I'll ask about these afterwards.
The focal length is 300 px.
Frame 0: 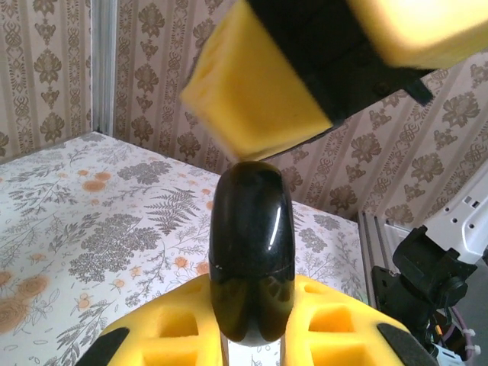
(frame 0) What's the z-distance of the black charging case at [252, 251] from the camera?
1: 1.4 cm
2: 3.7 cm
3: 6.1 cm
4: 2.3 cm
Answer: 3
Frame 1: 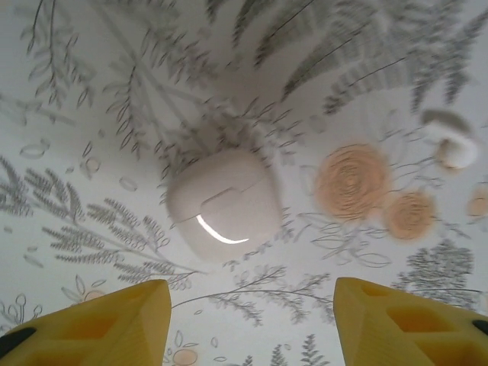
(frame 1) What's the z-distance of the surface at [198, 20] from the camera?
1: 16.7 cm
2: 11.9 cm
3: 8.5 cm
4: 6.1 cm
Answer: 2
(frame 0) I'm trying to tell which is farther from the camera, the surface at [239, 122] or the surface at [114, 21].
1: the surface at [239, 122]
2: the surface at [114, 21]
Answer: 2
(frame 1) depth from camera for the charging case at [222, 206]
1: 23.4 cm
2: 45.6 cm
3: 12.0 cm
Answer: 3
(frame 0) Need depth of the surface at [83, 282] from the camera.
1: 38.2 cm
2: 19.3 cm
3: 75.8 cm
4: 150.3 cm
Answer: 1
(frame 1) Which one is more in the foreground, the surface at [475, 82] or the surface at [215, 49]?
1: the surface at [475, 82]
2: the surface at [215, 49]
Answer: 2
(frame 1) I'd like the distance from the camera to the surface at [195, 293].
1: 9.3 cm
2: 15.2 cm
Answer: 2
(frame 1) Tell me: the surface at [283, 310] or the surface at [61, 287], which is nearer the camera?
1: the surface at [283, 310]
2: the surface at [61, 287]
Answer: 2
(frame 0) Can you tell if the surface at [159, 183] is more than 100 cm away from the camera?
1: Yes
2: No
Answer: 2
